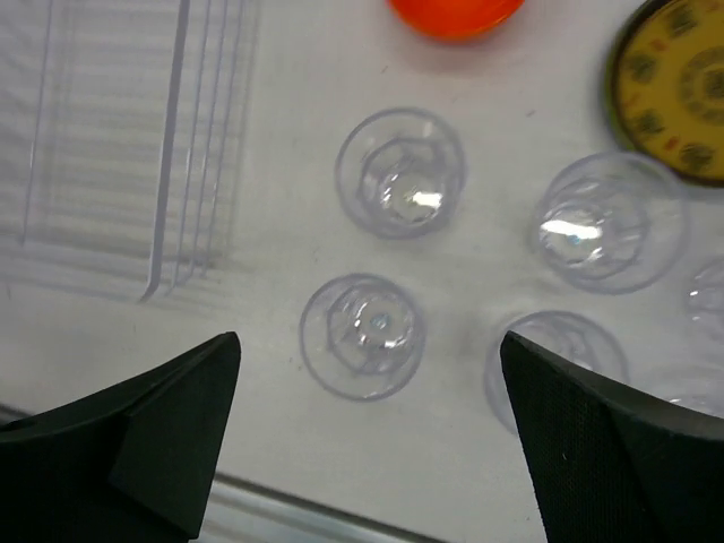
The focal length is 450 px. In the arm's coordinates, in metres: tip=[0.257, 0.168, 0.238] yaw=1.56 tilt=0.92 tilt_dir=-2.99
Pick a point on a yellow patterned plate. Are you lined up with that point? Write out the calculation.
Yellow patterned plate: at (664, 68)
Where the gripper would land if lowered vertically: (427, 307)
Error right in the image ≈ 0.175 m
Error up in the image ≈ 0.175 m
Image right, in the arm's axes = (cos(yaw), sin(yaw)) = (cos(1.56), sin(1.56)) = (0.011, 1.000)
Image up, in the arm's axes = (-sin(yaw), cos(yaw)) = (-1.000, 0.011)
Move = error right × image right + error up × image up = 0.175 × (0.011, 1.000) + 0.175 × (-1.000, 0.011) = (-0.173, 0.177) m
Target = tip + move = (0.257, 0.168) + (-0.173, 0.177) = (0.084, 0.345) m
Length of the move = √((-0.173)² + 0.177²) = 0.248 m
Lined up (within 0.02 m)? 0.248 ≥ 0.02, so no
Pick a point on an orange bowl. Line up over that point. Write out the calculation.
Orange bowl: at (444, 19)
Where the gripper would land if lowered vertically: (427, 307)
Error right in the image ≈ 0.018 m
Error up in the image ≈ 0.223 m
Image right, in the arm's axes = (cos(yaw), sin(yaw)) = (cos(1.56), sin(1.56)) = (0.011, 1.000)
Image up, in the arm's axes = (-sin(yaw), cos(yaw)) = (-1.000, 0.011)
Move = error right × image right + error up × image up = 0.018 × (0.011, 1.000) + 0.223 × (-1.000, 0.011) = (-0.223, 0.020) m
Target = tip + move = (0.257, 0.168) + (-0.223, 0.020) = (0.034, 0.188) m
Length of the move = √((-0.223)² + 0.020²) = 0.224 m
Lined up to begin with (within 0.02 m)? 0.224 ≥ 0.02, so no
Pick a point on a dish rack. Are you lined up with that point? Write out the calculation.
Dish rack: at (125, 93)
Where the gripper would land if lowered vertically: (427, 307)
Error right in the image ≈ -0.284 m
Error up in the image ≈ 0.202 m
Image right, in the arm's axes = (cos(yaw), sin(yaw)) = (cos(1.56), sin(1.56)) = (0.011, 1.000)
Image up, in the arm's axes = (-sin(yaw), cos(yaw)) = (-1.000, 0.011)
Move = error right × image right + error up × image up = -0.284 × (0.011, 1.000) + 0.202 × (-1.000, 0.011) = (-0.205, -0.282) m
Target = tip + move = (0.257, 0.168) + (-0.205, -0.282) = (0.052, -0.114) m
Length of the move = √((-0.205)² + (-0.282)²) = 0.349 m
Lined up (within 0.02 m)? 0.349 ≥ 0.02, so no
